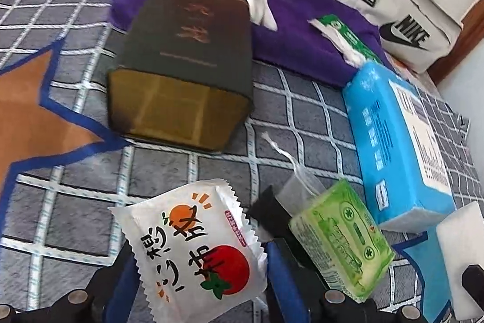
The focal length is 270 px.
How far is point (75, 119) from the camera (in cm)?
16.8
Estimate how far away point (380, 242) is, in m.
0.161
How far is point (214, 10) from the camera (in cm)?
16.5
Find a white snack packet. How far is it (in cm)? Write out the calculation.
Pixel: (194, 259)
Edge pixels: (139, 277), (254, 233)
Span in pixels = sqrt((254 - 139)^2 + (277 - 233)^2) = 123 px
True span: about 5.3 cm
Depth = focal length * true span / span in pixels = 270 * 5.3 / 123 = 11.6 cm
